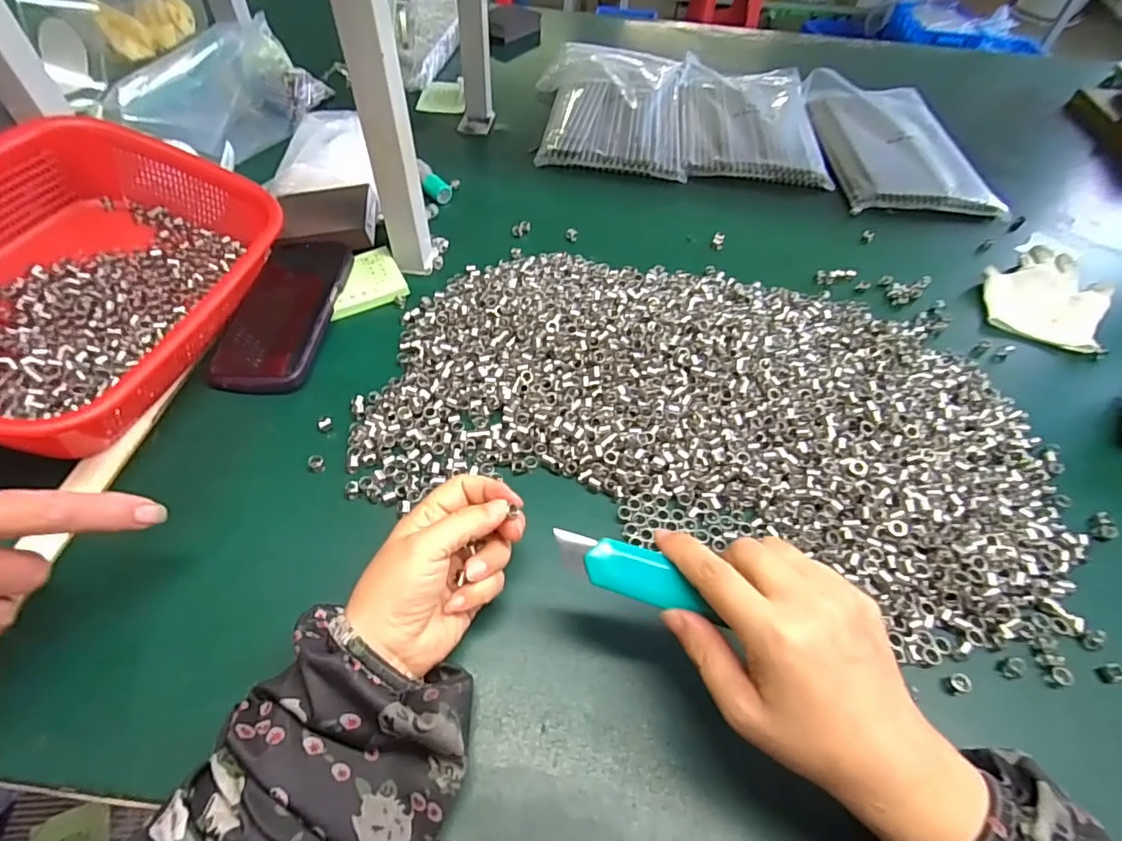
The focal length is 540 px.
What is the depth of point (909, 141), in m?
0.710
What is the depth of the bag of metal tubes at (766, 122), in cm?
75.1
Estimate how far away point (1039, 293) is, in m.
0.532
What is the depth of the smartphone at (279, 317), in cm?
47.1
